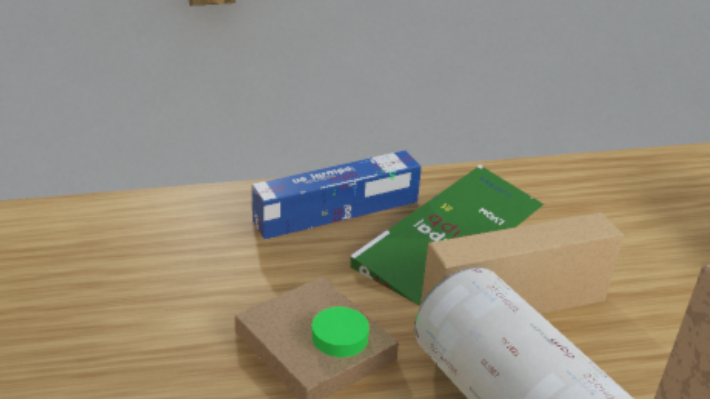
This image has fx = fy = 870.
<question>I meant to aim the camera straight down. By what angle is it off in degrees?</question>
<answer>56</answer>
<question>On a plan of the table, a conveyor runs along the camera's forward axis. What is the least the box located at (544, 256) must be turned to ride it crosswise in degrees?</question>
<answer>20</answer>
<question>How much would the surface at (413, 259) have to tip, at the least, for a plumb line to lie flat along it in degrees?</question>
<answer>80</answer>
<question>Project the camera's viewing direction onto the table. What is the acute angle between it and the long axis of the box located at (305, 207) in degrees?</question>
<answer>62</answer>
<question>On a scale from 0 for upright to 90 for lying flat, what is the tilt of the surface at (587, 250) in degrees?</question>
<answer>1</answer>
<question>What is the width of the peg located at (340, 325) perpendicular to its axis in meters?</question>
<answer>0.03</answer>
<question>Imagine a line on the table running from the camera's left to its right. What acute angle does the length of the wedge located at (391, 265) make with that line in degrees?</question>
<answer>51</answer>
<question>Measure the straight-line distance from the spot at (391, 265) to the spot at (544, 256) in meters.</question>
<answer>0.09</answer>
